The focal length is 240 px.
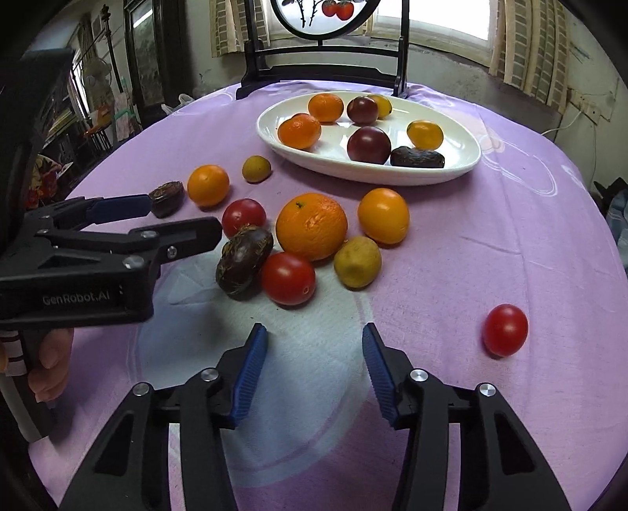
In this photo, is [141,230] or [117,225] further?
[117,225]

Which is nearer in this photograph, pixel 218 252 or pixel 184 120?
pixel 218 252

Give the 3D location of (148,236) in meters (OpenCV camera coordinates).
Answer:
(-0.064, -0.012, 0.077)

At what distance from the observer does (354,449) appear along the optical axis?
91 millimetres

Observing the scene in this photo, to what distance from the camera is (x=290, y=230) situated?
13.7 centimetres

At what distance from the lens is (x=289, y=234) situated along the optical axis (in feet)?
0.450

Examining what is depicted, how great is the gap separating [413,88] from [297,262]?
545mm

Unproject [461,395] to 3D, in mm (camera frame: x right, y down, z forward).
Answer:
(53, 47, 68)

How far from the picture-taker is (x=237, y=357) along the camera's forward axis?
0.088 m

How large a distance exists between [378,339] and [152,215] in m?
0.227

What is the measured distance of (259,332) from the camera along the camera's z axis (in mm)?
110

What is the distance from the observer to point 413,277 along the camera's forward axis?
0.478 feet

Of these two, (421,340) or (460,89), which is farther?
(460,89)

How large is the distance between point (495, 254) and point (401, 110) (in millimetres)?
259

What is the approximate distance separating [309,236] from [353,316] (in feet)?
0.168

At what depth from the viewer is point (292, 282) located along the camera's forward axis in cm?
12.2

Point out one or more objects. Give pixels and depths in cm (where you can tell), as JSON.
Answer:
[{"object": "white plate", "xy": [466, 158]}, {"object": "orange", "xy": [311, 226], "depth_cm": 13.4}]

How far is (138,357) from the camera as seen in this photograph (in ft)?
0.381
